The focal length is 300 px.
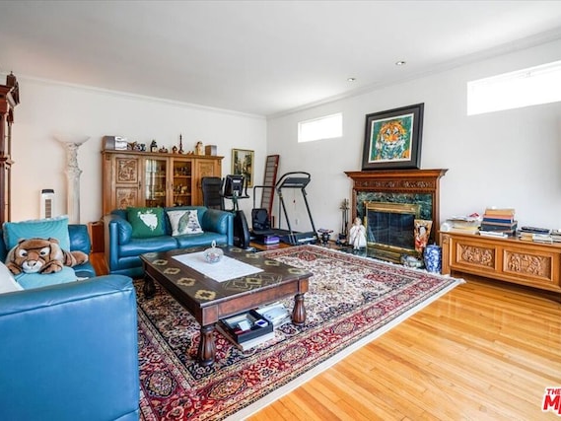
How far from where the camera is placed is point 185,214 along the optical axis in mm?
4058

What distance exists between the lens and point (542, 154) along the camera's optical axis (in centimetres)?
342

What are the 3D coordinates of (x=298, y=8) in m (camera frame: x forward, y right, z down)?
(2.78, 0.16, -1.86)

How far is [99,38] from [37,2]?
2.21 ft

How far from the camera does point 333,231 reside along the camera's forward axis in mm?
5817

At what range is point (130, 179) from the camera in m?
5.20

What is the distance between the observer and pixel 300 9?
280cm

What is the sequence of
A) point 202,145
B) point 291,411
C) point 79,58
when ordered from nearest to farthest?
point 291,411 < point 79,58 < point 202,145

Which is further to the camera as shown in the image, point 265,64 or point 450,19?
point 265,64

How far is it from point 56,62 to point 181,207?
8.23 ft

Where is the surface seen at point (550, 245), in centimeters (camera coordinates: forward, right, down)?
(294, 257, 33)

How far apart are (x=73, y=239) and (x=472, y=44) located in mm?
4766

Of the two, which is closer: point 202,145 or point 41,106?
point 41,106

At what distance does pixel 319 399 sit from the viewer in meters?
1.61

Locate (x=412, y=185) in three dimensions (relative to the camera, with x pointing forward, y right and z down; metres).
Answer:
(4.51, 1.95, -0.37)

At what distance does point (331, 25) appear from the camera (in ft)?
10.1

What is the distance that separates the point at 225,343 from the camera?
211 centimetres

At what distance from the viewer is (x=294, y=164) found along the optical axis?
21.9 ft

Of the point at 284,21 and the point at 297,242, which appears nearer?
the point at 284,21

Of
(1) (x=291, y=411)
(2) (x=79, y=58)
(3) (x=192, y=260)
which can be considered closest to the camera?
(1) (x=291, y=411)

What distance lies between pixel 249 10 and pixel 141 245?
2.68m

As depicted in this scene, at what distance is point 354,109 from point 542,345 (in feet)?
14.0

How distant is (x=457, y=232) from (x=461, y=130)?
1.43m
